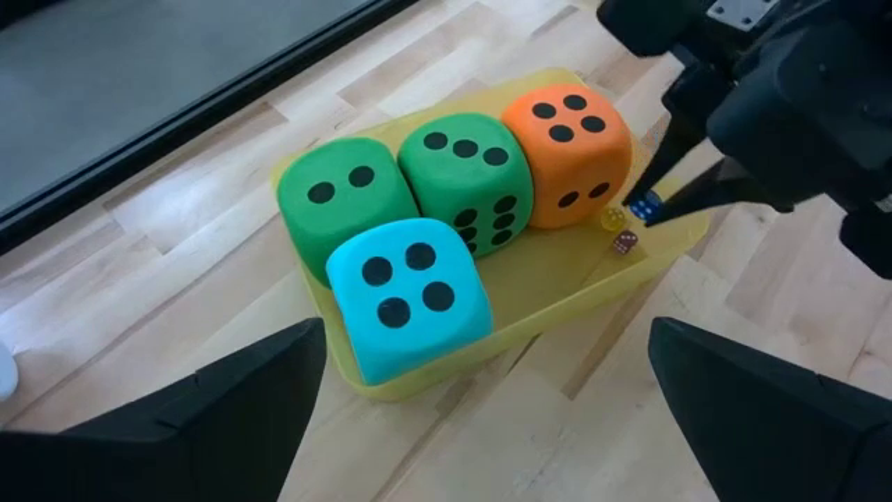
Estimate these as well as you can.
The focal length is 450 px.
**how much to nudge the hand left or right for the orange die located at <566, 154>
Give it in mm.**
right by 67mm

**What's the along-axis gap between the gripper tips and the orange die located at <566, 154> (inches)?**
8.3in

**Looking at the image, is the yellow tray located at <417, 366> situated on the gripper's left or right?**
left

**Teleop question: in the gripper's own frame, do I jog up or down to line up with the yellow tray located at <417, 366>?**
down

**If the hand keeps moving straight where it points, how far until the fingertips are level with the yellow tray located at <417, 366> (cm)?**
10.8cm

